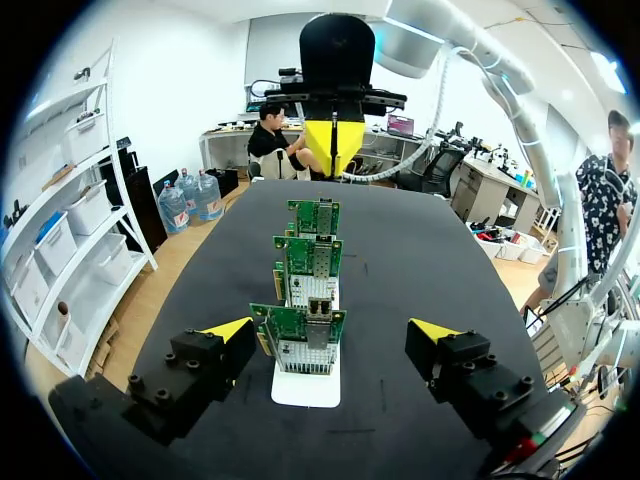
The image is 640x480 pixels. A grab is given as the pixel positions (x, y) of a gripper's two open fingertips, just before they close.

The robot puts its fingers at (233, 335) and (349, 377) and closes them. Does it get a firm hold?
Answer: No

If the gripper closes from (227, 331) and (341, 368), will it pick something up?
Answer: No

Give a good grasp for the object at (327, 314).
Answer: [[244, 312], [354, 336]]

